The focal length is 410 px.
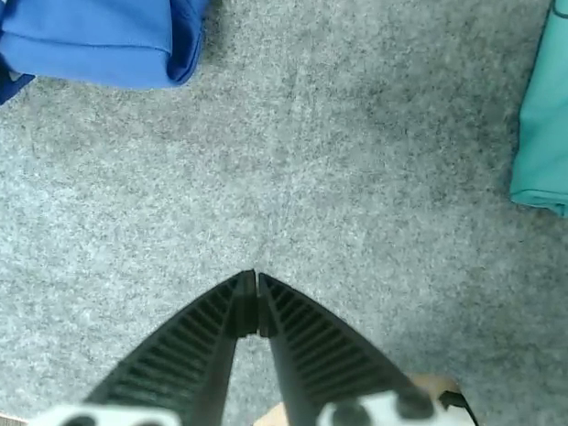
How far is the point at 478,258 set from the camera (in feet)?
0.746

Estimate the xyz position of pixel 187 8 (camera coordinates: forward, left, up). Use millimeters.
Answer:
(183, 43, 91)

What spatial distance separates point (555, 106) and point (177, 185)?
0.194 meters

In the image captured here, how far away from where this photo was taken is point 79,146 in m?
0.231

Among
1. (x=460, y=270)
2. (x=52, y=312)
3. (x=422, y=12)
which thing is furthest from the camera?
(x=52, y=312)

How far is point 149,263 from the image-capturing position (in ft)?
0.795

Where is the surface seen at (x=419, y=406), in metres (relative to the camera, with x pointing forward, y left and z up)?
(0.072, -0.023, -0.033)

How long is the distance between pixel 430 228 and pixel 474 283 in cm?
4.0

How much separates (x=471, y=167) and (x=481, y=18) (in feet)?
0.236

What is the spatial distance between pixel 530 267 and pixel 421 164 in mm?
83

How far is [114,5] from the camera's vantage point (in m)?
0.167

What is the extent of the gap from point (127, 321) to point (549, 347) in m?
0.246

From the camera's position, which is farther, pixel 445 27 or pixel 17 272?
pixel 17 272

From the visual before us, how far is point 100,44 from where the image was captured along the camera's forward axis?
0.170 m

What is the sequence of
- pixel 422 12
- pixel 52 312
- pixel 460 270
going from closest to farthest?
pixel 422 12, pixel 460 270, pixel 52 312

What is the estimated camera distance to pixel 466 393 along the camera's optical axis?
24.2 cm

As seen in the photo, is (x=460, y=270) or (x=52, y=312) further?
(x=52, y=312)

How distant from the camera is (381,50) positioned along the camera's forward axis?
20.8 centimetres

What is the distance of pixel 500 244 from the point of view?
0.225 m

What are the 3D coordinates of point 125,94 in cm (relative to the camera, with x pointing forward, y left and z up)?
(22.3, 8.6, 6.4)

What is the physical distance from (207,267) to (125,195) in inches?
2.45

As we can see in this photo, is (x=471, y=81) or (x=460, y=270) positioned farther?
(x=460, y=270)

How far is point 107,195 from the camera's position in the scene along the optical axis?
9.28 inches
